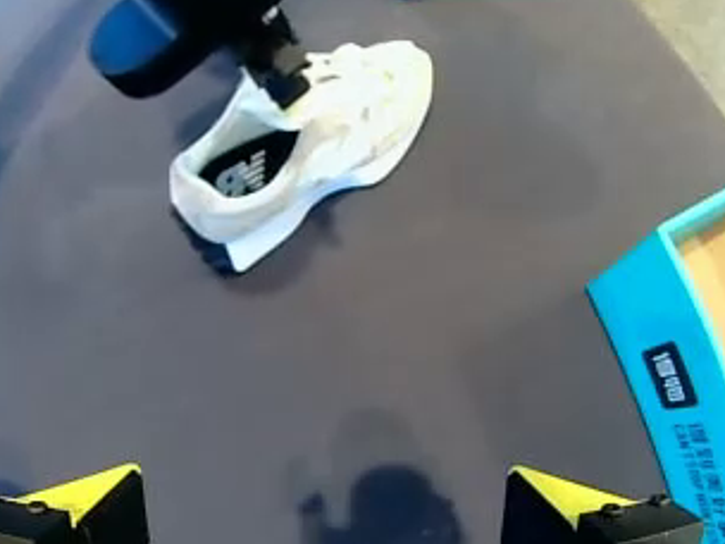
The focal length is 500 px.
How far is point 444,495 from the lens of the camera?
39.1cm

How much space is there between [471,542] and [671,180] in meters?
0.431

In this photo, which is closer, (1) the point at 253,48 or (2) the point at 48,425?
(1) the point at 253,48

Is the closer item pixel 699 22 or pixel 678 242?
pixel 678 242

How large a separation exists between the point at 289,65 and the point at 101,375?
1.115 feet

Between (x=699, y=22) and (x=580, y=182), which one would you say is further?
(x=699, y=22)

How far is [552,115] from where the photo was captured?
0.505 m

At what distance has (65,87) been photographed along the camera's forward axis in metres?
0.538

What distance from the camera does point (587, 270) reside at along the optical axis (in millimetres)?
450

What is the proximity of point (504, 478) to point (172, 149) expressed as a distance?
46.0 centimetres

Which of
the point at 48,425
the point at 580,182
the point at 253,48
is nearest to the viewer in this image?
the point at 253,48

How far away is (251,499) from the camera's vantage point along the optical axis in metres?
0.391

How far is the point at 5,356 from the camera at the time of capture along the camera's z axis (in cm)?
43.0

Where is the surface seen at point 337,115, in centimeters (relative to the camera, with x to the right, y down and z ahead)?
(-1.9, -12.7, 39.5)

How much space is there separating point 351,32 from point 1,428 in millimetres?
592

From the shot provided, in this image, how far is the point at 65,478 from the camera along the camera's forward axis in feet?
1.287

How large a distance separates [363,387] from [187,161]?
24.2 cm

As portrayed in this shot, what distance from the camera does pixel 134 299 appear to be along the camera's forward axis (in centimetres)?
44.8

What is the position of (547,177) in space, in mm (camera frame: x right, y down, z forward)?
(189, -96, 481)

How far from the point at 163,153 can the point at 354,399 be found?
1.060 feet

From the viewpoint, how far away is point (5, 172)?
0.501 metres

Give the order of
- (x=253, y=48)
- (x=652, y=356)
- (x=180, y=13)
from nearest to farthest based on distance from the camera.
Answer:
(x=180, y=13) → (x=253, y=48) → (x=652, y=356)

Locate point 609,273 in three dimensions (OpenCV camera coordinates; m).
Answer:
(0.213, -0.001, 0.397)
